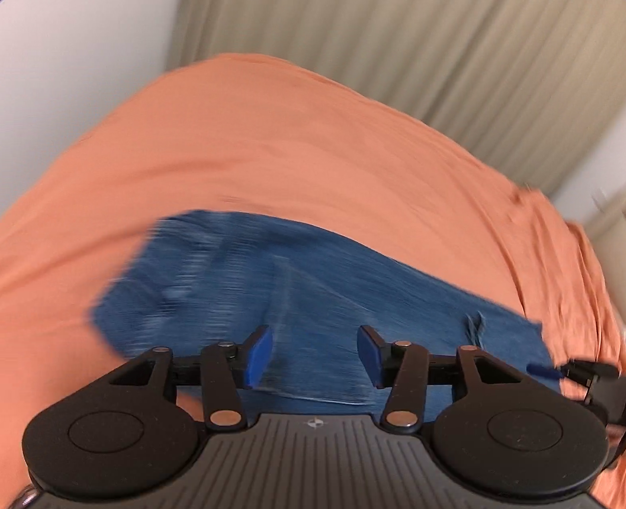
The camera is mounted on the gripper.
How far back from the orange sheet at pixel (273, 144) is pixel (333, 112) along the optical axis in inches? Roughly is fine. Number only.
7
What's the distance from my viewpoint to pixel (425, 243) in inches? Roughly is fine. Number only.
17
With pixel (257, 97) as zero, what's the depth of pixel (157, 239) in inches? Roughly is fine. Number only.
-11
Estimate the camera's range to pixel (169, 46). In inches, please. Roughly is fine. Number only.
40
